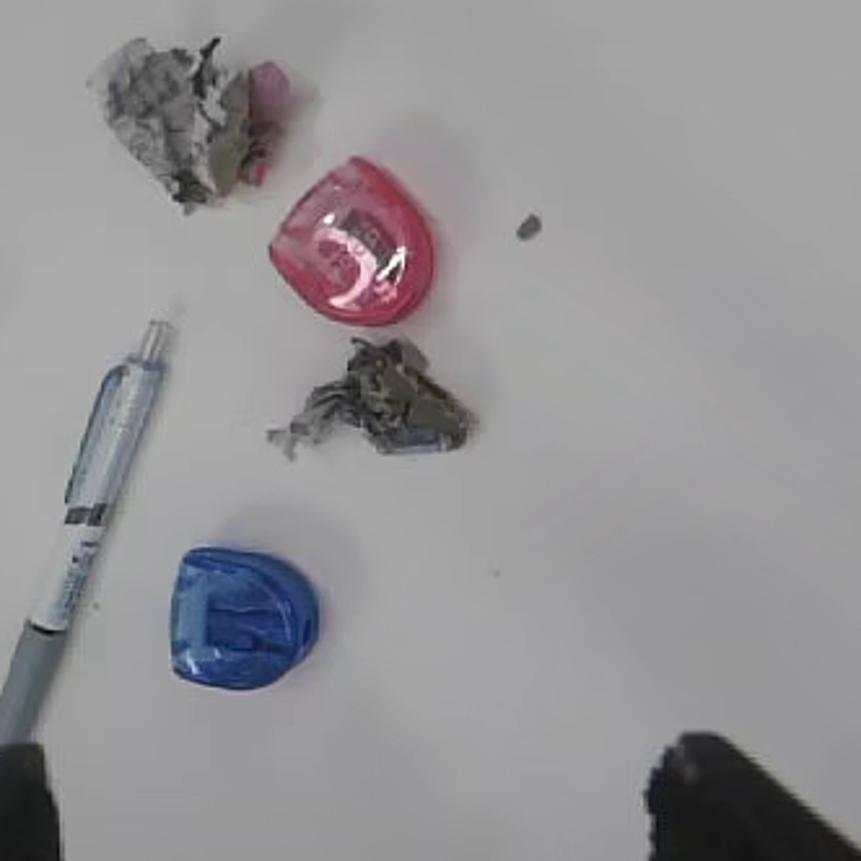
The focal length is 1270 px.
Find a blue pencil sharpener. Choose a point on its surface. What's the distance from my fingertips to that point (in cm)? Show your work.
Where the fingertips would meet: at (347, 774), depth ~ 12.1 cm
Blue pencil sharpener: at (242, 610), depth ~ 34.7 cm
Ahead = object depth - fingertip depth = 34.7 - 12.1 = 22.6 cm
Right of the fingertips ~ -3.1 cm
Down from the fingertips ~ 0.3 cm
Straight-line distance = sqrt(ahead**2 + right**2 + down**2) = sqrt(22.6**2 + (-3.1)**2 + 0.3**2) = 22.8 cm
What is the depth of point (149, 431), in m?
0.36
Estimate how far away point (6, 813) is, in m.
0.10
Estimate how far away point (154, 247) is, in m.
0.36
